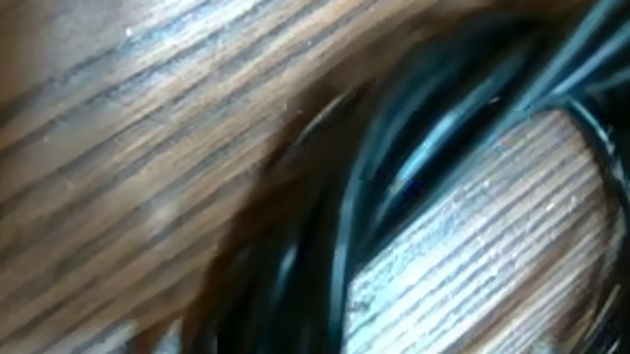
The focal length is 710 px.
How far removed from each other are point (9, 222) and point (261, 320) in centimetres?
3.9

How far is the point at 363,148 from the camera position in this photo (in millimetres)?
109

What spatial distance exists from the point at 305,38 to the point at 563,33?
0.046 meters

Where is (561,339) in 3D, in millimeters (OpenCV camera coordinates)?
(55, 37, 154)

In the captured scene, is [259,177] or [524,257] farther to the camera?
[524,257]

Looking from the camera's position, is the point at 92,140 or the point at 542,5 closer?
the point at 92,140

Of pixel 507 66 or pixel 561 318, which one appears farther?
pixel 561 318

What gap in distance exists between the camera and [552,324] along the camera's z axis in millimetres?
150

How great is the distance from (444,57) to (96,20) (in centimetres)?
5.2

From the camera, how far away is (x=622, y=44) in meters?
0.123

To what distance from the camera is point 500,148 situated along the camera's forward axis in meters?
0.126

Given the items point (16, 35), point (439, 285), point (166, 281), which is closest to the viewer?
point (16, 35)

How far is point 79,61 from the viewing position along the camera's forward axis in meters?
0.093

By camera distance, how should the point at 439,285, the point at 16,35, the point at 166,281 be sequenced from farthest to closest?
1. the point at 439,285
2. the point at 166,281
3. the point at 16,35

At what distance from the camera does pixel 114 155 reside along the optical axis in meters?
0.099

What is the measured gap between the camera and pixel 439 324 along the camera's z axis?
13.6 centimetres

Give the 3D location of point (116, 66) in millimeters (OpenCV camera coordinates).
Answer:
(-25, -14, 95)

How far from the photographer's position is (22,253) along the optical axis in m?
0.099

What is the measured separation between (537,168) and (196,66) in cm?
6.9

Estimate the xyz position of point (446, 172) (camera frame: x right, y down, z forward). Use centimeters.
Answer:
(2.2, -0.1, 11.8)

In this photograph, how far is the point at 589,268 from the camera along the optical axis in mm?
149

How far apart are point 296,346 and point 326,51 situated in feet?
0.155

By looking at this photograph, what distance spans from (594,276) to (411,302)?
4.8 centimetres
